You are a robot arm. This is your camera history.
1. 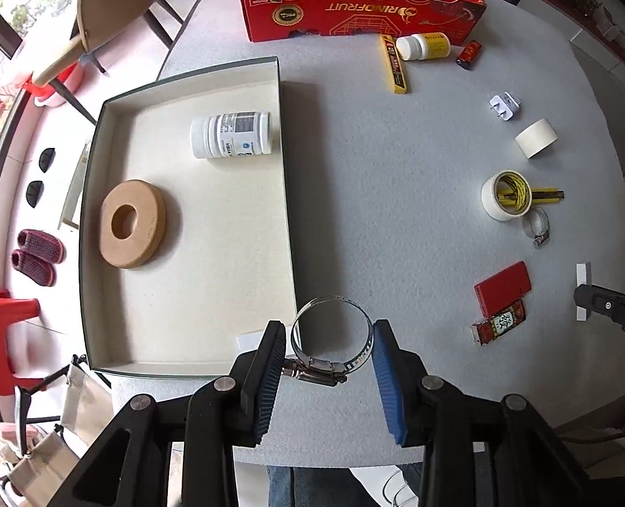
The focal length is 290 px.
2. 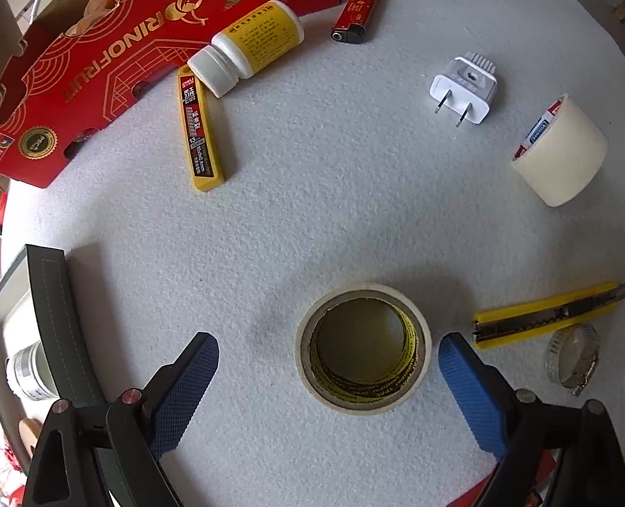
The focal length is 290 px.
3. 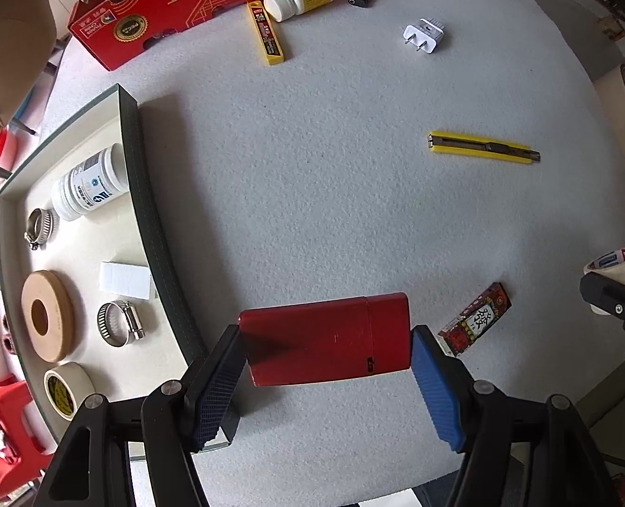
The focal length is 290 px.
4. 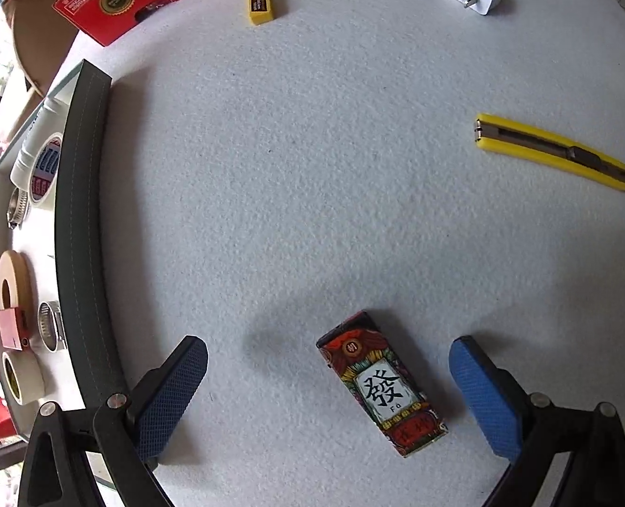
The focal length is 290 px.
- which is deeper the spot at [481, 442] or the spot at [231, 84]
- the spot at [231, 84]
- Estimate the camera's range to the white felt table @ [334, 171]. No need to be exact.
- 13 cm
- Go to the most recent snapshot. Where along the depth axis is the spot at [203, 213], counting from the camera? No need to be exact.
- 14 cm
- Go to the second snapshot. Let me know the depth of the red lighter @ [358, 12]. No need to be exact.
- 13 cm
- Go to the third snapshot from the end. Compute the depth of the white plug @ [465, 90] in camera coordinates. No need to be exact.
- 11 cm
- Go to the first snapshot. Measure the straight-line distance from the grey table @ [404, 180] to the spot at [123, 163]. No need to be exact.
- 28 cm
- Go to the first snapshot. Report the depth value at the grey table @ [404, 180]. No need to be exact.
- 25 cm
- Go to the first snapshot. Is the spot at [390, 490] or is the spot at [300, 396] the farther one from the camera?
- the spot at [390, 490]
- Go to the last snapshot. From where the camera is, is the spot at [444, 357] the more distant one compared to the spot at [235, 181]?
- no
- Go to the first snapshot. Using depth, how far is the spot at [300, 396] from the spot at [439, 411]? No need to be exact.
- 18 cm
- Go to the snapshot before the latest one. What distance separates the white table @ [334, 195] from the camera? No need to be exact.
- 20 cm
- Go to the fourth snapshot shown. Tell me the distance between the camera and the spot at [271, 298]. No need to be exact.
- 13 cm
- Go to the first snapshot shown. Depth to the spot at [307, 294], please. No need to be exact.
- 23 cm
